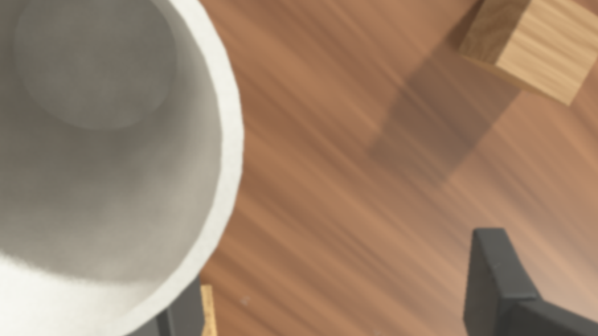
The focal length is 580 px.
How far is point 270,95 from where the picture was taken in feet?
0.613

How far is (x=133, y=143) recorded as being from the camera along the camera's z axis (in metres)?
0.164

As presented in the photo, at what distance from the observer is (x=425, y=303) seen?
0.723 feet

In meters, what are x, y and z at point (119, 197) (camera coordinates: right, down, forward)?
(-0.040, 0.007, 0.135)

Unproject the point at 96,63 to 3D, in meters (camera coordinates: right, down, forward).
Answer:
(-0.058, -0.031, 0.172)

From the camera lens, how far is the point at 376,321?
0.219 metres

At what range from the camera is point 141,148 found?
0.515 ft

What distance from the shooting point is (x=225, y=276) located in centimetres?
20.4

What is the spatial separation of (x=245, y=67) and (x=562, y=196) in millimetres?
127

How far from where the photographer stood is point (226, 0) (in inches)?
6.92

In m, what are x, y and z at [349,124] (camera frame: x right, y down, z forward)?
(0.017, -0.014, 0.194)

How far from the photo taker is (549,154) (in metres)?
0.209

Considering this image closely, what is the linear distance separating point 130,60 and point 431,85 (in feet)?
0.316

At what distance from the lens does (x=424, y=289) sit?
21.8 centimetres

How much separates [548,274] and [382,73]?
107mm
